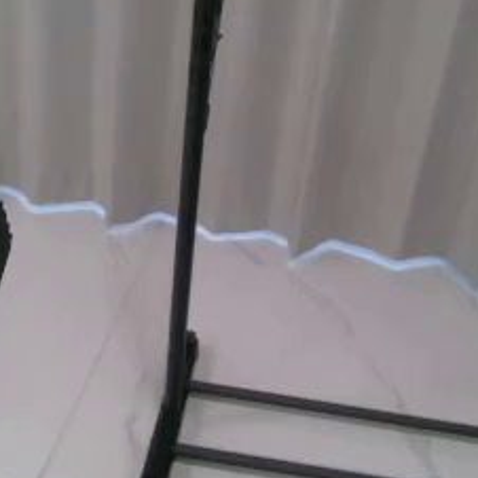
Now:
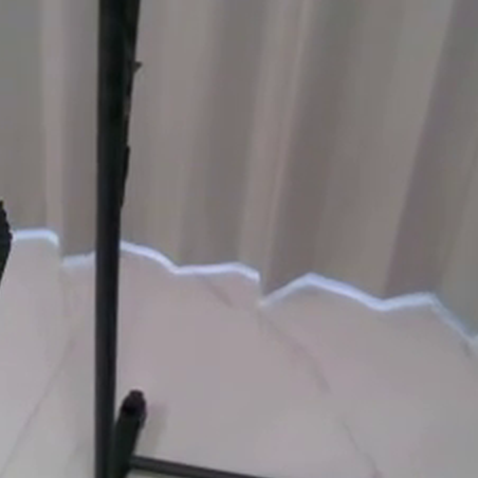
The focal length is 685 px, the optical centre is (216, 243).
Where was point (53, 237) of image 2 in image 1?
[100, 209]
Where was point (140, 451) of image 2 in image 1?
[197, 378]
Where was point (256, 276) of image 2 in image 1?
[285, 242]
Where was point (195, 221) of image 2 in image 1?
[230, 191]
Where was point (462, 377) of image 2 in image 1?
[470, 325]
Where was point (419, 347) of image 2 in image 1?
[432, 302]
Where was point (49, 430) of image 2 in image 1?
[116, 363]
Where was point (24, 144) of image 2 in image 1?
[76, 123]
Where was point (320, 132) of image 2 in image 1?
[343, 110]
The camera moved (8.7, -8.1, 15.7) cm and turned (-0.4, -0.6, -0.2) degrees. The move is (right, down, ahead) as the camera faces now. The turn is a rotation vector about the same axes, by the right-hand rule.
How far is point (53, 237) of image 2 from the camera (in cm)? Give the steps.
Same point in image 1: (100, 209)
Lens distortion: small
Corrected for the turn = (100, 209) rotated by (0.4, 0.6, 0.2) degrees = (107, 204)
Shift in x = 107 - 53 = 54 px
Pixels from centre = 107 - 216 = -109 px
Depth = (focal length * move right - pixels from centre * move ahead) / shift = (685 * 8.7 - (-109) * 15.7) / 54 = (5959.5 - (-1711.3)) / 54 = 7670.8 / 54 = 142.1 cm
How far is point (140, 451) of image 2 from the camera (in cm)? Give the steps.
Same point in image 1: (197, 378)
Lens distortion: small
Corrected for the turn = (197, 378) rotated by (0.4, 0.6, 0.2) degrees = (204, 373)
Shift in y = 373 - 451 = -78 px
Pixels from centre = 373 - 243 = 130 px
Depth = (focal length * move down - pixels from centre * move ahead) / shift = (685 * (-8.1) - 130 * 15.7) / (-78) = (-5548.5 - 2041) / (-78) = -7589.5 / (-78) = 97.3 cm
